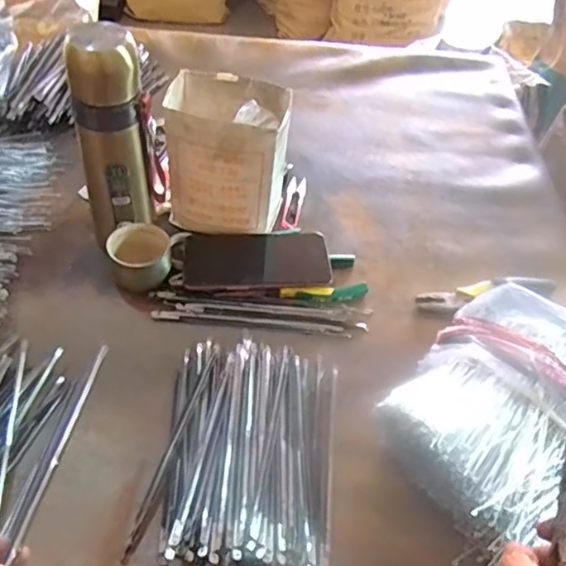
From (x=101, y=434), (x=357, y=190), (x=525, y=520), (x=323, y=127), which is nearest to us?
(x=525, y=520)

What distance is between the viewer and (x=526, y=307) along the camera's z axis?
0.554 meters

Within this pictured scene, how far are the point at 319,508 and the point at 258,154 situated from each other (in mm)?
330

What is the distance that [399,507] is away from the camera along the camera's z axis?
0.490 metres

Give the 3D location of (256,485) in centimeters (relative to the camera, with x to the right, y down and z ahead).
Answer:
(-2.1, 15.4, 45.8)

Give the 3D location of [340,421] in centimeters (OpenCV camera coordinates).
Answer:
(5.1, 12.4, 53.8)

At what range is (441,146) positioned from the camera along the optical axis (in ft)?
2.769

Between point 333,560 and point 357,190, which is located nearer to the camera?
point 333,560

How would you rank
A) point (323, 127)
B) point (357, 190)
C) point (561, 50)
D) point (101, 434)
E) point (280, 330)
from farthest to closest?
1. point (561, 50)
2. point (323, 127)
3. point (357, 190)
4. point (280, 330)
5. point (101, 434)

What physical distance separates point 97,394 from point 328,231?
322 millimetres

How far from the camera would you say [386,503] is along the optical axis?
1.614 ft

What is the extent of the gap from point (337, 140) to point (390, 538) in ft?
1.757

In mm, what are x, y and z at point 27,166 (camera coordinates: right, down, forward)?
(-295, -134, 680)

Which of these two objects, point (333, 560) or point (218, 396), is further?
point (218, 396)

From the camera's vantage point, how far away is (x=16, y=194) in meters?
0.653

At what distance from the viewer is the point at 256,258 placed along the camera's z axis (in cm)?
69.6

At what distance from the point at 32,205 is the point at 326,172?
0.363 metres

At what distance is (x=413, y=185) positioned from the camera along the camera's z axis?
775 mm

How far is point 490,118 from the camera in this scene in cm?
89.9

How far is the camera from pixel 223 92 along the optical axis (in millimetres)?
644

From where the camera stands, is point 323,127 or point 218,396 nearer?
point 218,396

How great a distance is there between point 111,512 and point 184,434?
0.269 ft

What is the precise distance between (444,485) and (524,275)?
0.322 metres
